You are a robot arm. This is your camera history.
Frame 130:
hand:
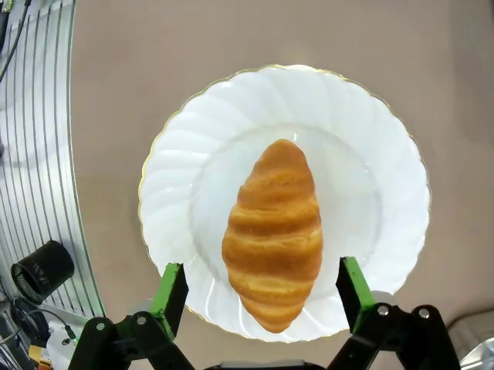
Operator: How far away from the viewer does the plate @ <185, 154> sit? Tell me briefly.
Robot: The depth of the plate @ <185, 154> is 19.3 centimeters.
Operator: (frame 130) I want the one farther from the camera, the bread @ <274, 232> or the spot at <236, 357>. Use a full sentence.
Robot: In terms of distance to the camera, between the bread @ <274, 232> and the spot at <236, 357> the larger belongs to the spot at <236, 357>.
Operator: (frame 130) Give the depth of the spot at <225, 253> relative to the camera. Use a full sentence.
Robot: The estimated depth of the spot at <225, 253> from the camera is 18.1 centimeters.
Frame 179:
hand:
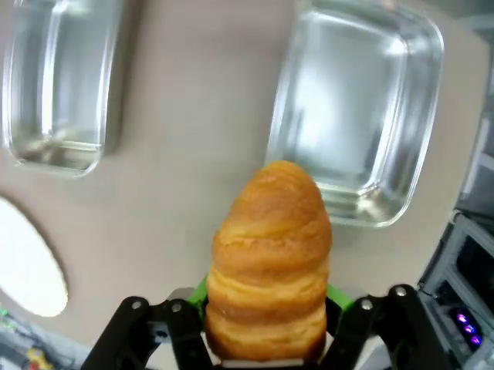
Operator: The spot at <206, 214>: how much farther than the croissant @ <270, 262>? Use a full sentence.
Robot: The camera's distance to the spot at <206, 214> is greater than its distance to the croissant @ <270, 262> by 19.4 centimeters.
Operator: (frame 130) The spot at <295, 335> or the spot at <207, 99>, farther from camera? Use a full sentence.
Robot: Comparing how far the spot at <295, 335> and the spot at <207, 99> are from the camera, the farther is the spot at <295, 335>.
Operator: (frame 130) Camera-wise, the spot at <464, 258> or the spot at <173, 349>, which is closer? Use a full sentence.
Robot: Of the spot at <173, 349> and the spot at <464, 258>, the one nearer the lens is the spot at <173, 349>.
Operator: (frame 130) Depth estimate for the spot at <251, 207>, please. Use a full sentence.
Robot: Seen from the camera, the spot at <251, 207> lies at a depth of 17.3 centimeters.
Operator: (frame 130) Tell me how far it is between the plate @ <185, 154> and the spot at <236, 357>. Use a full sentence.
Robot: Taking depth into account, the plate @ <185, 154> and the spot at <236, 357> are 21.0 centimeters apart.
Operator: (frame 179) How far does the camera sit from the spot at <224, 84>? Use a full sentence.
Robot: From where the picture was taken, the spot at <224, 84> is about 23.5 centimeters away.
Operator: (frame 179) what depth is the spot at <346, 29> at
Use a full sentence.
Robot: The distance between the lens and the spot at <346, 29> is 21.0 centimeters.
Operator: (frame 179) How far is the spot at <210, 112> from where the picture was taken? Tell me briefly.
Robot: The spot at <210, 112> is at a depth of 24.5 centimeters.
